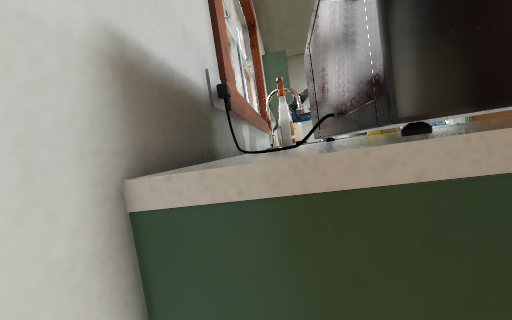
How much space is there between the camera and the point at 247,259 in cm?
16.4

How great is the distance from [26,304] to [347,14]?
35.8 centimetres

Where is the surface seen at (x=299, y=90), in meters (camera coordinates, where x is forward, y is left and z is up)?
(3.487, -0.789, 1.260)

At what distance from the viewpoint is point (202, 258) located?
6.73 inches

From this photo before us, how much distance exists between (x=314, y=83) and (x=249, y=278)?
1.501 feet

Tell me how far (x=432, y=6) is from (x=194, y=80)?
0.333 metres

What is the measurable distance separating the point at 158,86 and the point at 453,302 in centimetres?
35.6

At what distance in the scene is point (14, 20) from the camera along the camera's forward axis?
11.9cm

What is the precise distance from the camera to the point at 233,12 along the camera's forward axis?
3.777 ft

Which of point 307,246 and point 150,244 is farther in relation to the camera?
point 150,244

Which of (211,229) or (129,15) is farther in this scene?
(129,15)

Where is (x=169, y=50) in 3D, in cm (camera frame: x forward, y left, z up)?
(29.1, 13.1, 16.5)

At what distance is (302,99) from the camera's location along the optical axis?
1243 mm

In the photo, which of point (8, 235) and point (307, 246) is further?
point (307, 246)

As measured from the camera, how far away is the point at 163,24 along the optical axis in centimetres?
28.4

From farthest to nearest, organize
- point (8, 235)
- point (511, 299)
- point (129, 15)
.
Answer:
point (129, 15) → point (511, 299) → point (8, 235)

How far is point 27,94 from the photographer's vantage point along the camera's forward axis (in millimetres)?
120

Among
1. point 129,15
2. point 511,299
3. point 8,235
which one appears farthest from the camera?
point 129,15

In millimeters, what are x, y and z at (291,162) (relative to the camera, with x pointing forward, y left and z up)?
(152, -28, -2)

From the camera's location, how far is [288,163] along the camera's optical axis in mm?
153

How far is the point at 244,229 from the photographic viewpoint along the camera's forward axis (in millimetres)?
163

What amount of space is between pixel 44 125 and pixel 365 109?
0.268 metres

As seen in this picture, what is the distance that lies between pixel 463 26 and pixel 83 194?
12.25 inches
